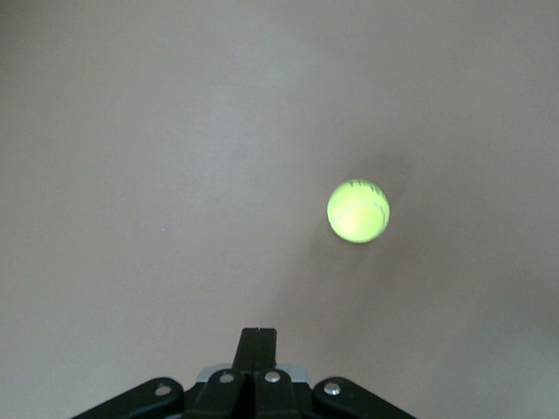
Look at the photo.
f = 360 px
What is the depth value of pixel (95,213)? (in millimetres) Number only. 422
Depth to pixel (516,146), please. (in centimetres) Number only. 40.9
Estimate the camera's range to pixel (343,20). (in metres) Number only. 0.400
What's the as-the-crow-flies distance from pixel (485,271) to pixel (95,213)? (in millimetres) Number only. 464
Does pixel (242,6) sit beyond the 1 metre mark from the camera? Nope.
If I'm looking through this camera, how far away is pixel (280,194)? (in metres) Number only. 0.421
